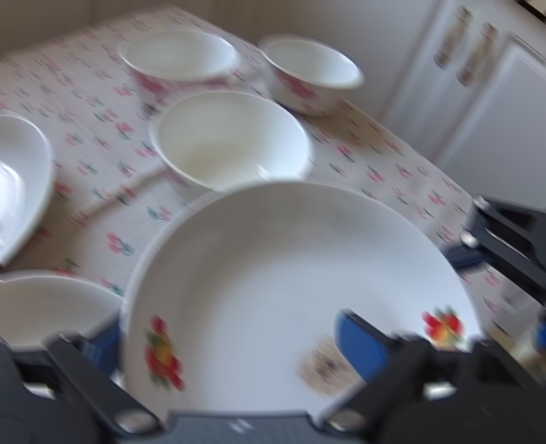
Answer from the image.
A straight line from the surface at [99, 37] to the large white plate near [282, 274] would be 41 centimeters long.
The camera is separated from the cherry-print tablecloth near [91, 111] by 30 centimeters.
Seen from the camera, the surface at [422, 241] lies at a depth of 18 centimeters.
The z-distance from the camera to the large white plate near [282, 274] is 17 centimeters.
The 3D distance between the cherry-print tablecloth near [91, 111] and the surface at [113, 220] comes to 14 centimeters.
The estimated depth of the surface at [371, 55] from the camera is 72 centimeters.
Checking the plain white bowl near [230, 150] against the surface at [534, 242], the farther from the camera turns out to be the plain white bowl near [230, 150].
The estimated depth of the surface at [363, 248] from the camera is 19 centimeters.
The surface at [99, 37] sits 38 centimeters from the camera.
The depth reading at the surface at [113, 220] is 24 centimeters.
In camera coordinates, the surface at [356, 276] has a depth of 18 centimeters.
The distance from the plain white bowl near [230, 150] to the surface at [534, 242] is 24 centimeters.
